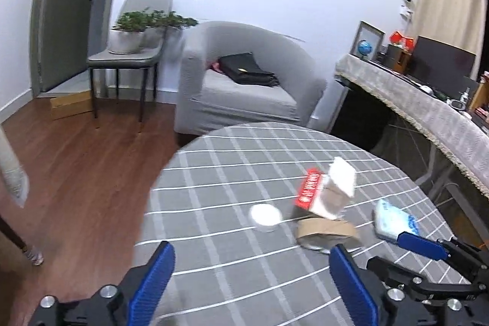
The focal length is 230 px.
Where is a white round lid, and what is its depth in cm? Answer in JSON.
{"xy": [266, 215], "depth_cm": 22.8}
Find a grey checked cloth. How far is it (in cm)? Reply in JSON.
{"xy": [252, 311], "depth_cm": 15.8}
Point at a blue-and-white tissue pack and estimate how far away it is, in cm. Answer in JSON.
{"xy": [394, 222], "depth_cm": 25.9}
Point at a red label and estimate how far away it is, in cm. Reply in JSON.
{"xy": [308, 190], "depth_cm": 24.9}
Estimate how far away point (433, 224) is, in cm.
31.3
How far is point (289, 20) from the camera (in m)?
1.297
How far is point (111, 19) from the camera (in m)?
1.105
